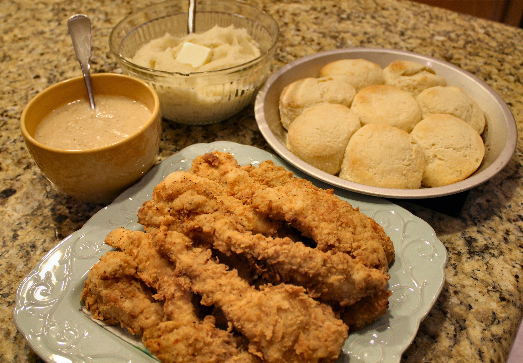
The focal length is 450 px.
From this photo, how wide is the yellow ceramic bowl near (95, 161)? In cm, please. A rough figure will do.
12 cm
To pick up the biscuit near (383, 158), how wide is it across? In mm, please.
76 mm
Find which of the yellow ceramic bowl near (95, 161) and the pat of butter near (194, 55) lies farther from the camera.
the pat of butter
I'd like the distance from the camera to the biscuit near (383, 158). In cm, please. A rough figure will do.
42 cm
